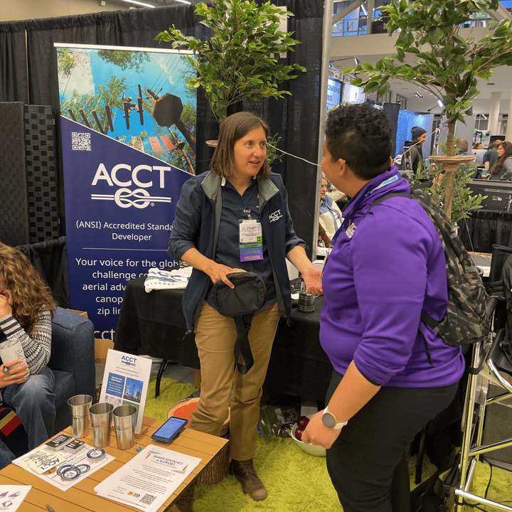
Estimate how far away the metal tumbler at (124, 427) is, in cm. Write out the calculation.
Endpoints: (124, 404), (124, 449)
True span ≈ 14.8 cm
Span in the image = 449 - 404 = 45 px
Focal length ≈ 460 px
Depth = focal length · true span / span in the image = 460 · 14.8 / 45 = 151.3 cm
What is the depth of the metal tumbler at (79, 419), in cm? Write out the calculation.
Endpoints: (79, 394), (79, 438)
True span ≈ 14.9 cm
Span in the image = 438 - 394 = 44 px
Depth = focal length · true span / span in the image = 460 · 14.9 / 44 = 155.8 cm
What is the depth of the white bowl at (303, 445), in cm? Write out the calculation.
Endpoints: (292, 427), (325, 456)
True span ≈ 21.7 cm
Span in the image = √((325 - 292)² + (456 - 427)²) = 44 px
Depth = focal length · true span / span in the image = 460 · 21.7 / 44 = 226.9 cm
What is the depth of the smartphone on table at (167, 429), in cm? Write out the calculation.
Endpoints: (151, 437), (187, 420)
True span ≈ 13.9 cm
Span in the image = √((187 - 151)² + (437 - 420)²) = 40 px
Depth = focal length · true span / span in the image = 460 · 13.9 / 40 = 159.8 cm
